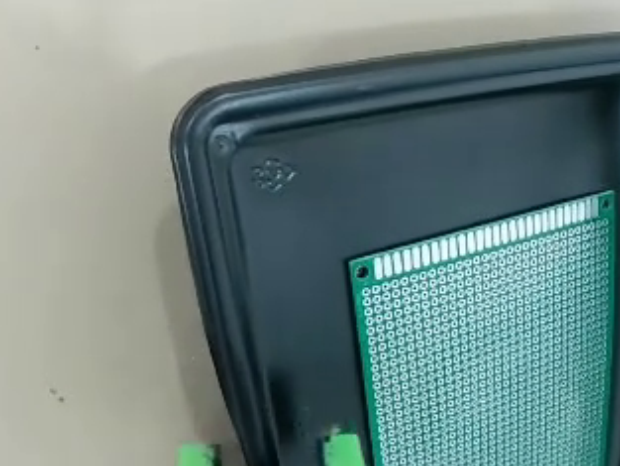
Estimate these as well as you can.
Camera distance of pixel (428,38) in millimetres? 150 mm
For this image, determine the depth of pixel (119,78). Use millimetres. 129 mm
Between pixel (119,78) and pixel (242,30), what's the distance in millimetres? 25 mm
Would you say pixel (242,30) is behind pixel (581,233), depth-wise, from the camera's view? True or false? false
